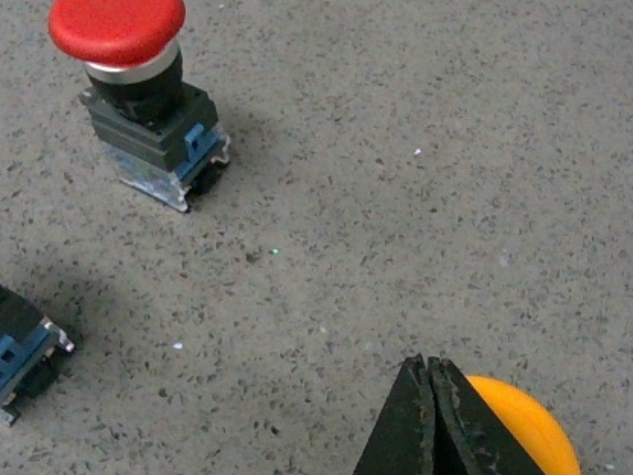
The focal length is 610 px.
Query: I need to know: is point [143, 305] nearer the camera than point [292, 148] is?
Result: yes
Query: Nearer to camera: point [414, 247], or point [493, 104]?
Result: Pretty sure it's point [414, 247].
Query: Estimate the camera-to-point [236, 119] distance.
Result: 0.258 meters, roughly.
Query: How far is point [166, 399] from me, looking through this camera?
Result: Roughly 0.193 meters from the viewpoint.
